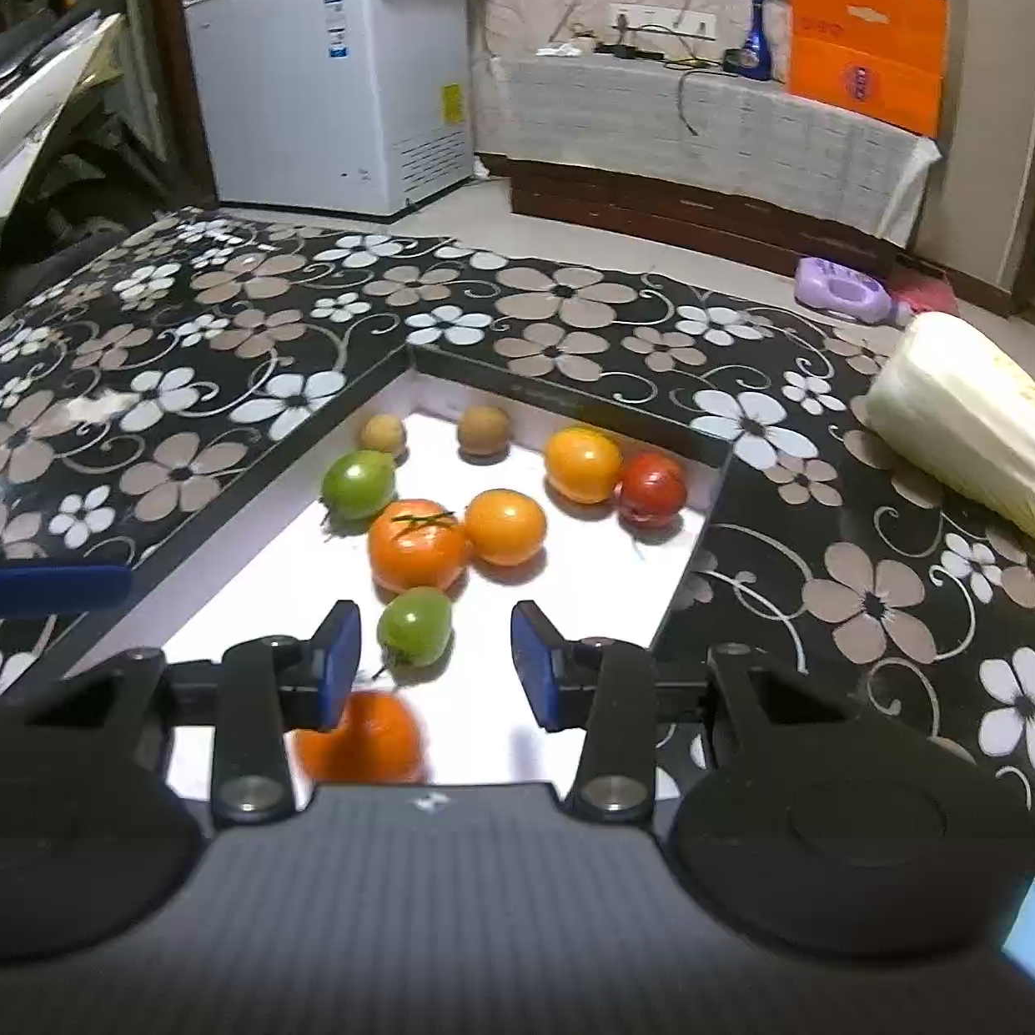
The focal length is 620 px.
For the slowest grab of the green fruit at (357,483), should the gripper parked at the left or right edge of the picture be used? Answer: right
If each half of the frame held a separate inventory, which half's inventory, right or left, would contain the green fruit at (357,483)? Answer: left
